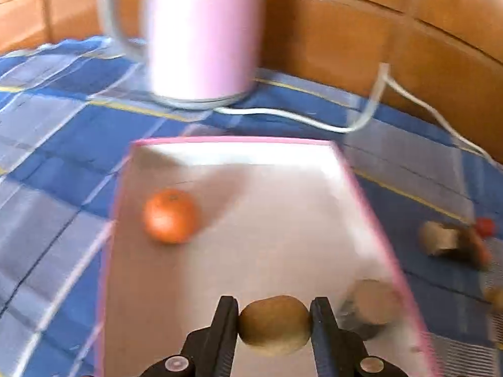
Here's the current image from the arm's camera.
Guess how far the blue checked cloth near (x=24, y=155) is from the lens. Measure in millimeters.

262 mm

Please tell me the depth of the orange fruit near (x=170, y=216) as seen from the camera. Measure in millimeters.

199 mm

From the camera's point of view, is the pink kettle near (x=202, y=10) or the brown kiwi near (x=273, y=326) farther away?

the pink kettle

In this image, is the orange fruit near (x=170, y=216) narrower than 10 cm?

yes

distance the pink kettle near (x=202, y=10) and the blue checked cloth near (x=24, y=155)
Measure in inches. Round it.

10 in

